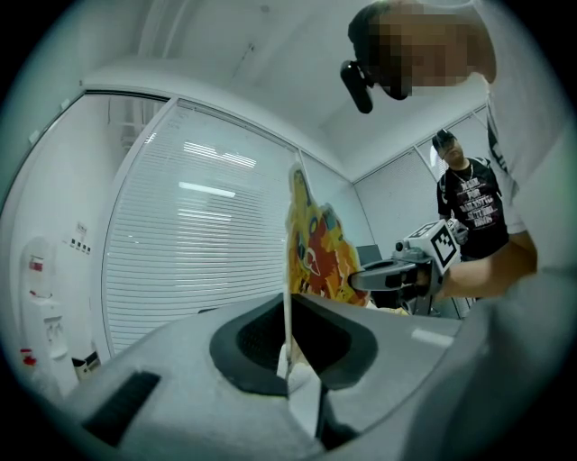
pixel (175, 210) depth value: 50.7 cm
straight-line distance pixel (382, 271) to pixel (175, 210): 74.4 cm
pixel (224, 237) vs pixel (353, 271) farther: pixel (224, 237)
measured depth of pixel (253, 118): 110.8 cm
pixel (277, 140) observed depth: 123.3 cm
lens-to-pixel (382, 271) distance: 17.4 cm
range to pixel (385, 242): 172.8 cm
